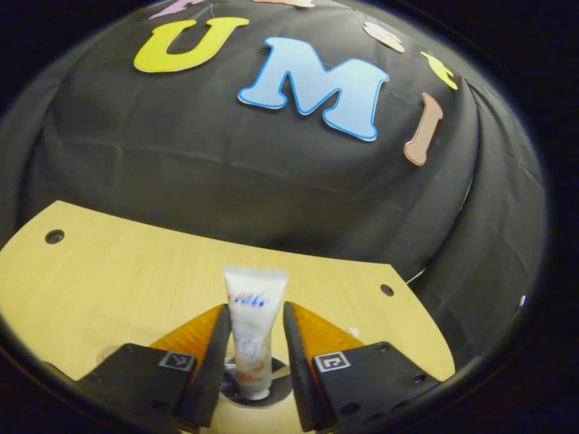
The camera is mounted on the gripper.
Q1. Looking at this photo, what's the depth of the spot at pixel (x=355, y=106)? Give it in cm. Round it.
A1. Around 50 cm

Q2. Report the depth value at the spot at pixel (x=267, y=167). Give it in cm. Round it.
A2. Around 55 cm

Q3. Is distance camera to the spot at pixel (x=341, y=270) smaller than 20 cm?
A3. No

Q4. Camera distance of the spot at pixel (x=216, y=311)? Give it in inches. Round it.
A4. Around 5 in

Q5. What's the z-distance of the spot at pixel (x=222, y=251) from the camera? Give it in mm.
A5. Around 446 mm

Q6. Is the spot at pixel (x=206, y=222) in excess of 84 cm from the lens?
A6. No

